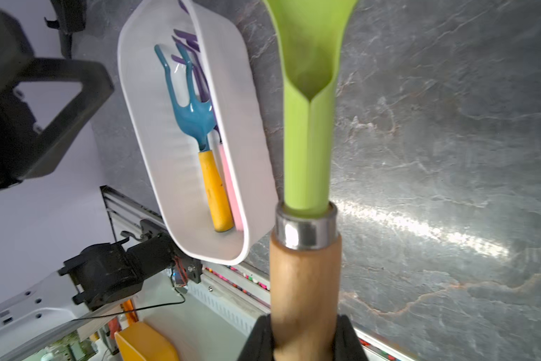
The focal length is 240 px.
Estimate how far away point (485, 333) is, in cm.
19.0
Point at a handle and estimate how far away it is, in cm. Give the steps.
Position in the image: (218, 204)
Endpoints: (205, 151), (225, 230)
Size in the image = √((225 - 205)² + (230 - 151)²) = 81 px
Real size ≈ 9.8 cm
Distance = focal length × real size / size in the image = 240 × 9.8 / 81 = 29.0 cm
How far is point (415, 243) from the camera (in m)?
0.201
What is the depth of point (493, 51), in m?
0.144
